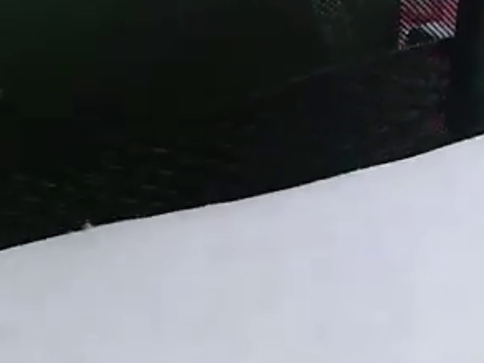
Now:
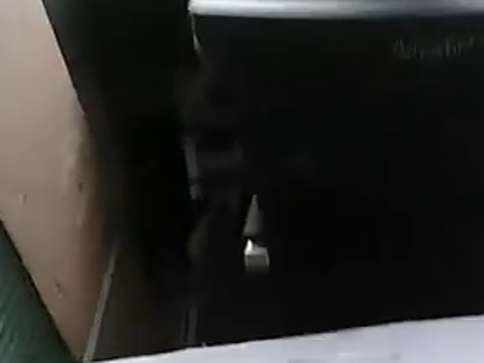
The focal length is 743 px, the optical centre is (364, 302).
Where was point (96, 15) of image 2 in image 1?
out of view
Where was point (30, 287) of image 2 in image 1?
out of view
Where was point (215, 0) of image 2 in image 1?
out of view
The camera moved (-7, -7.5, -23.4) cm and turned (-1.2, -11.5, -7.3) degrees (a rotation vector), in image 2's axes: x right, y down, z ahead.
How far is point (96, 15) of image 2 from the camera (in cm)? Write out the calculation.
Match in image 1: out of view, so can't triangulate
Depth ≈ 154.0 cm
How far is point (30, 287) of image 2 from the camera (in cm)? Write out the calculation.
Match in image 1: out of view, so can't triangulate
Depth ≈ 122.8 cm
